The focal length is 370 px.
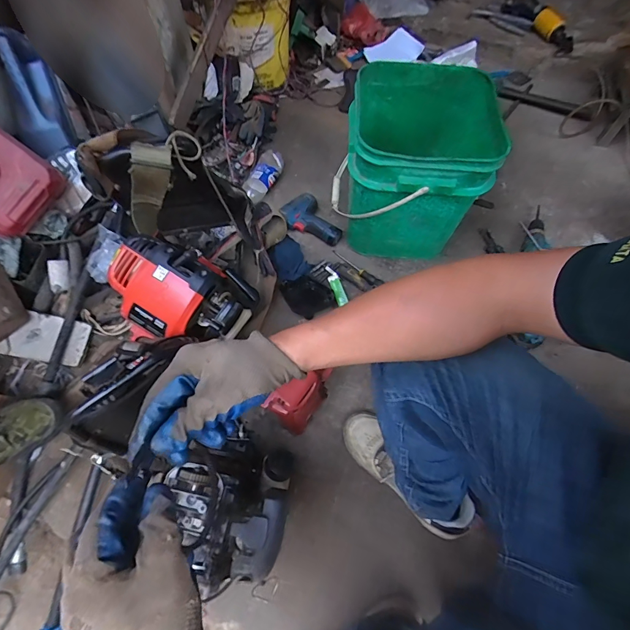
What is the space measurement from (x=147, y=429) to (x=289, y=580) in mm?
548

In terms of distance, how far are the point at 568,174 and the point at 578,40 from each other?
634 mm

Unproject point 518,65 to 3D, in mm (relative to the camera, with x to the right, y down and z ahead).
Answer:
(791, -972, 1438)

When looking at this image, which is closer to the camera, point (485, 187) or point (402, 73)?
point (485, 187)

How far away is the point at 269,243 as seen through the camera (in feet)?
3.016

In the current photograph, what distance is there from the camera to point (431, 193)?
760mm

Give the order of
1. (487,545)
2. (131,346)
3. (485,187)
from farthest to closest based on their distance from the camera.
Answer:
1. (485,187)
2. (487,545)
3. (131,346)

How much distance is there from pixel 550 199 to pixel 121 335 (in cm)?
124.5

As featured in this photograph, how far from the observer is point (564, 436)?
0.396 m

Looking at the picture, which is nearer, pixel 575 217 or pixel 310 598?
pixel 310 598

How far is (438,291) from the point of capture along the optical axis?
33.7 cm

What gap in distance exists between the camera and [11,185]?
0.750 meters

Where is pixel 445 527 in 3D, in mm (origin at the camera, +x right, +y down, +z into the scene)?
(216, 352, 611)

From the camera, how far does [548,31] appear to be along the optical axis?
4.540 feet

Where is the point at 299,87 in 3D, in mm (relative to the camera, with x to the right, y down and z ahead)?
(-57, -839, 1354)

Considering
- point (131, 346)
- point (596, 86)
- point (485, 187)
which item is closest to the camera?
point (131, 346)

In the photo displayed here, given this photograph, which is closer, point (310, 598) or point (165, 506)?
point (165, 506)

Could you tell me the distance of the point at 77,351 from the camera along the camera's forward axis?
80.2 centimetres

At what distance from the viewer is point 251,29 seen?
1141 mm

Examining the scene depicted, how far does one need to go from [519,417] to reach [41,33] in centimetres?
132.5

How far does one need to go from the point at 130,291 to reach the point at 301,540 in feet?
1.804

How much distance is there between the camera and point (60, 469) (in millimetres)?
676

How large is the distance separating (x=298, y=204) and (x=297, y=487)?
70.7 cm
